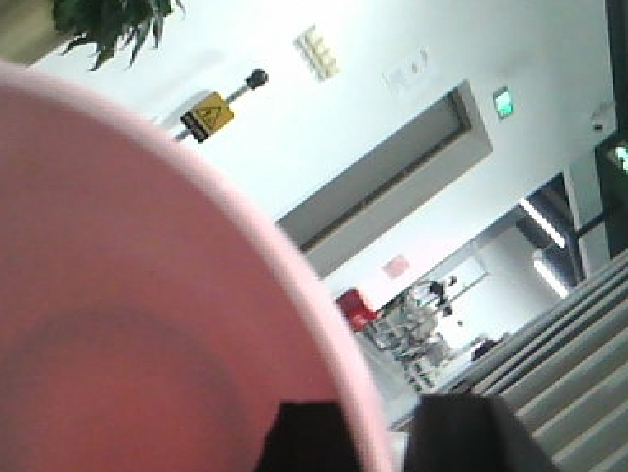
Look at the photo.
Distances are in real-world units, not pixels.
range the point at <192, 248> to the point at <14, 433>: 6 cm
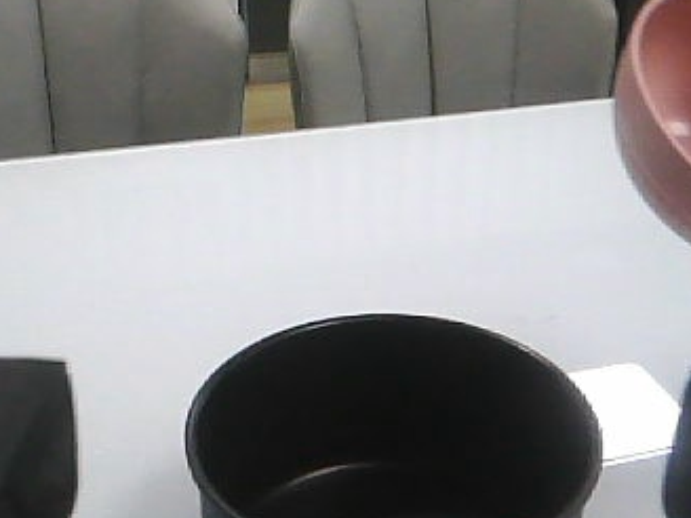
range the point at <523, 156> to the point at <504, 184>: 7 cm
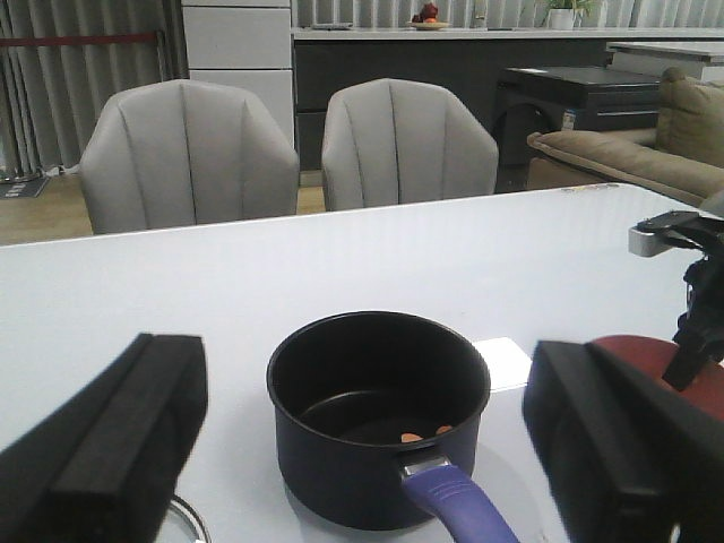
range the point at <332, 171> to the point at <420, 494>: 105 cm
